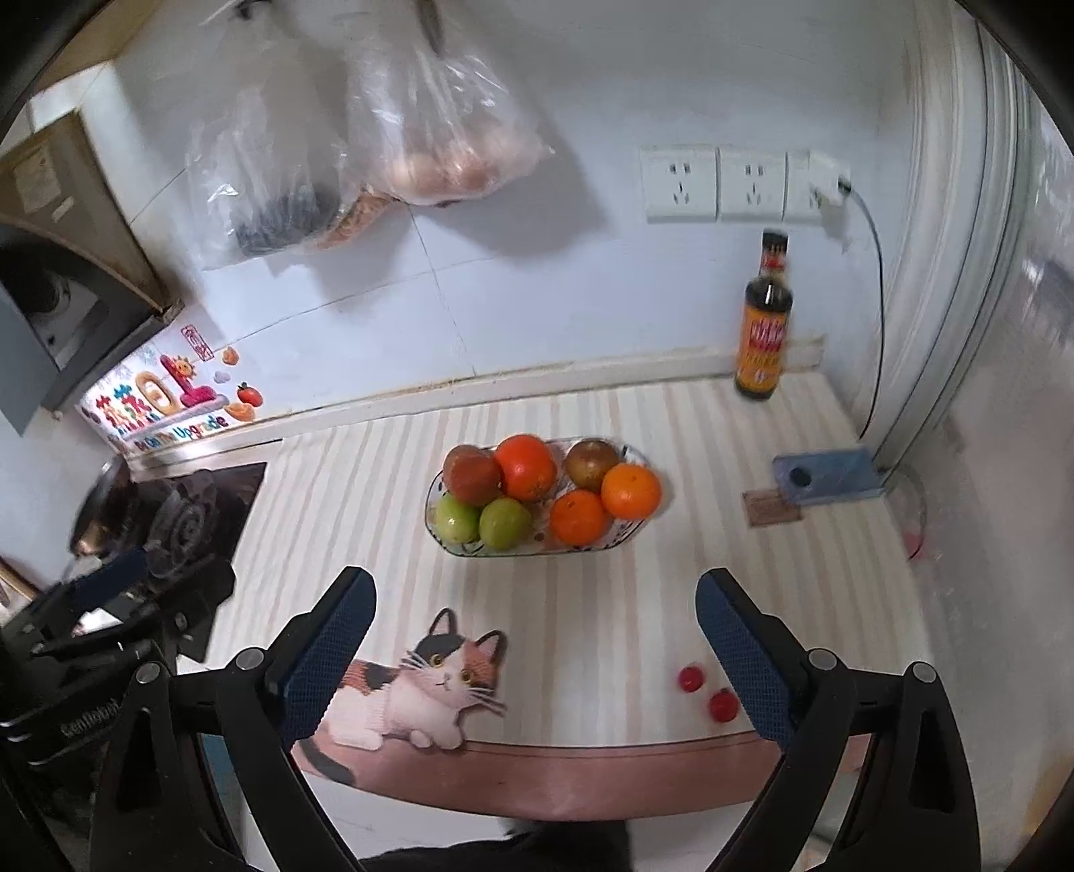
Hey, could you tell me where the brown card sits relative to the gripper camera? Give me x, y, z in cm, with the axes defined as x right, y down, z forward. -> 27.3, 6.4, 43.2
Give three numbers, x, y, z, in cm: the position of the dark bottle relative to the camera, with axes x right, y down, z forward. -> 28.0, -18.7, 40.9
